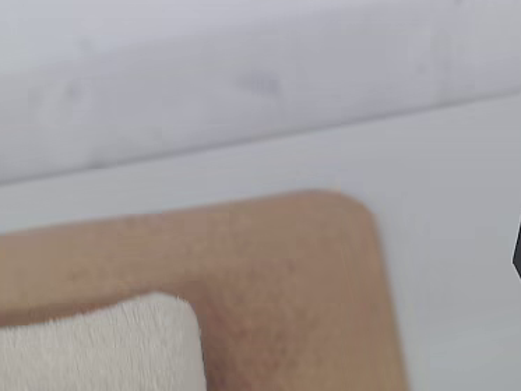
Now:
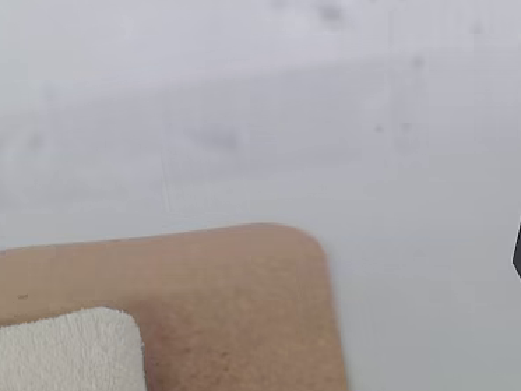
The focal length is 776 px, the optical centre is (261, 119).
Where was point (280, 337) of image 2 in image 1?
[335, 317]
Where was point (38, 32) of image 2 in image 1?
out of view
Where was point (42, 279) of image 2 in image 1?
[91, 260]
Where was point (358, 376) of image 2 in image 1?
[414, 357]
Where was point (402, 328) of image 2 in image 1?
[457, 305]
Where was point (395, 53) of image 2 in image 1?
out of view
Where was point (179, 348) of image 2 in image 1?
[235, 331]
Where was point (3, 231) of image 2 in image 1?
[47, 206]
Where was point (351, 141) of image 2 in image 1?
[393, 77]
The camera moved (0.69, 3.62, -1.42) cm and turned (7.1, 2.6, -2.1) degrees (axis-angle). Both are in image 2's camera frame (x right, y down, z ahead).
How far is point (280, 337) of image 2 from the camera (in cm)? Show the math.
Same point in image 1: (335, 317)
Lens distortion: too large to triangulate
Depth by eye ≈ 37.8 cm
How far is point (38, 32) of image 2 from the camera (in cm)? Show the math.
Same point in image 1: out of view, so can't triangulate
Depth by eye ≈ 73.4 cm
